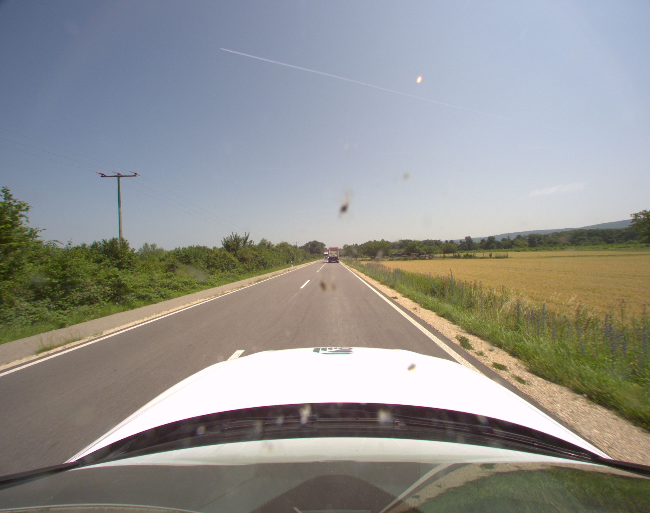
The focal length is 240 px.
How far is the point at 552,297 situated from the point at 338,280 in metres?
10.1

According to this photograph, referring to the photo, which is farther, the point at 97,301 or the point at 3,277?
the point at 97,301

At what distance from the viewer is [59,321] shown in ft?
24.8

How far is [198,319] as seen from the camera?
6370 millimetres

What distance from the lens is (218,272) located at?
71.1ft

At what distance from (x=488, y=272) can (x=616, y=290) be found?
502 inches

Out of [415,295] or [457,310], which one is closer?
[457,310]

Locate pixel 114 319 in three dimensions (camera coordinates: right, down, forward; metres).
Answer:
(-7.16, 2.12, 8.11)

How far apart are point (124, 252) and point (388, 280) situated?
85.7ft

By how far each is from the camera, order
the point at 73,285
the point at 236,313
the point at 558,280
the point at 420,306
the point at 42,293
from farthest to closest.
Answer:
1. the point at 558,280
2. the point at 73,285
3. the point at 42,293
4. the point at 420,306
5. the point at 236,313

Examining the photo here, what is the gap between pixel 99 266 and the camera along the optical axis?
10.4m

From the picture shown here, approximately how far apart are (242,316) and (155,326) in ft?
6.70

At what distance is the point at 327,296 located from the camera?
9243 millimetres

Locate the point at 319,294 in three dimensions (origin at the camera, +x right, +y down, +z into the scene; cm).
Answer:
(-41, 160, 1004)

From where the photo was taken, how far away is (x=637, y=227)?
69475 millimetres

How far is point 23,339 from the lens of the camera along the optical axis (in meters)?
6.29

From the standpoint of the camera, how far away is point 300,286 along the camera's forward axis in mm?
12529

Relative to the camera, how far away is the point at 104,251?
23.8m

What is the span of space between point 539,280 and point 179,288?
71.9 feet

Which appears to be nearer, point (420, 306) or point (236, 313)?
point (236, 313)

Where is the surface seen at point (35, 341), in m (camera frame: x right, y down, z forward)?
(-7.36, 2.13, 6.10)

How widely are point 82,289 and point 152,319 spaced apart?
5291mm

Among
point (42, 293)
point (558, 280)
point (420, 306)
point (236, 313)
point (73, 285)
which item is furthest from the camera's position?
point (558, 280)
